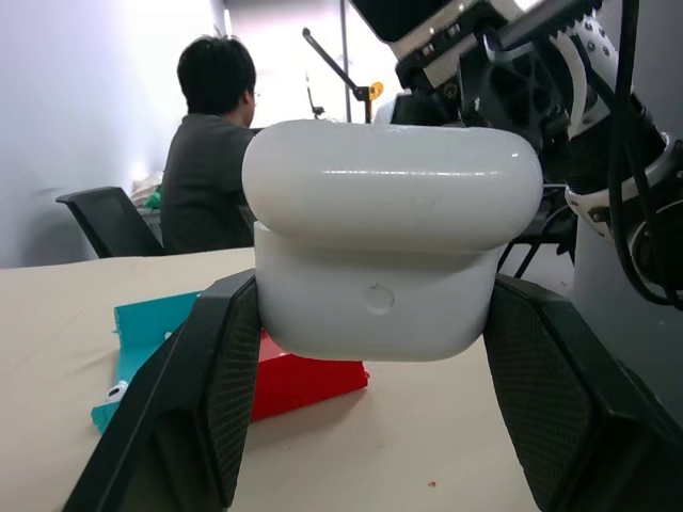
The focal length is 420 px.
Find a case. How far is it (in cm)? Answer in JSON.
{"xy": [390, 240], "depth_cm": 7.7}
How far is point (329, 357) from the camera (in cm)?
9.2
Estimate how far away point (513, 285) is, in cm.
8.6
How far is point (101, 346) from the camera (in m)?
0.413
